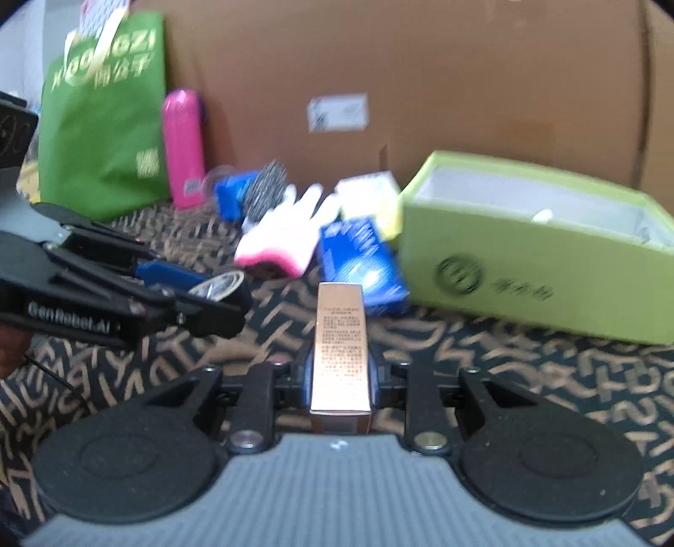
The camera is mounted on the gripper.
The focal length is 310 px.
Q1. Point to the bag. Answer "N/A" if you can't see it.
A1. 102,125

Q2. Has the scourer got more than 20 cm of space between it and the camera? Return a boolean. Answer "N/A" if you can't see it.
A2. True

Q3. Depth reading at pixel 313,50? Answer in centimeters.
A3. 32.2 cm

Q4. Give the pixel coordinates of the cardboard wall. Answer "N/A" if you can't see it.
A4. 421,63

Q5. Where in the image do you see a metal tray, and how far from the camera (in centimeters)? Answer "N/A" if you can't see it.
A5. N/A

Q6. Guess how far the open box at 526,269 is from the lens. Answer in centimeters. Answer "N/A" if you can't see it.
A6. 18.8 cm

